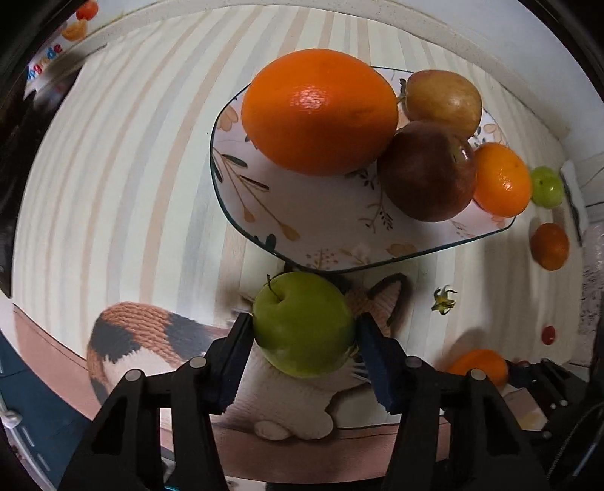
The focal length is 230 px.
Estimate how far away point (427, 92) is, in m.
0.114
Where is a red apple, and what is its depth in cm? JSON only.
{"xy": [427, 172], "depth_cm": 10.2}
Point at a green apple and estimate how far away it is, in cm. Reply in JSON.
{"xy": [304, 325], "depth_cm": 9.7}
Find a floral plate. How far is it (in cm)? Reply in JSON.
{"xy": [302, 212], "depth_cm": 14.4}
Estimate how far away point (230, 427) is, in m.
0.135
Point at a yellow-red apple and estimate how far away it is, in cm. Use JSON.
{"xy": [444, 100], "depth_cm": 11.0}
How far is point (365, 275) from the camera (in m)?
0.153
